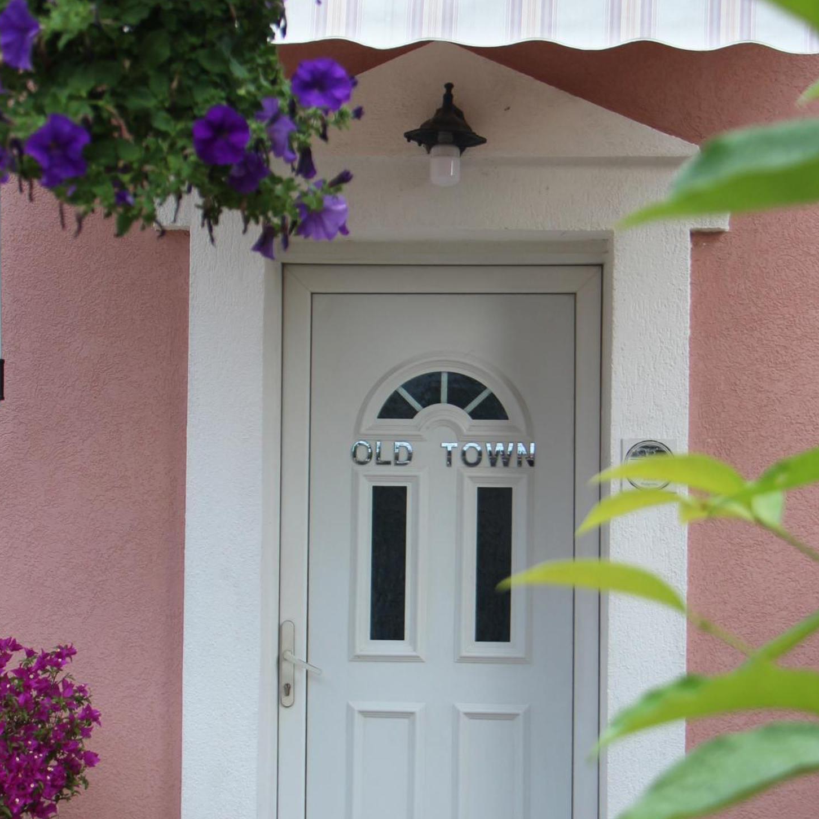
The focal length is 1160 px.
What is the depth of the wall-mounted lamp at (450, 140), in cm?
318.2
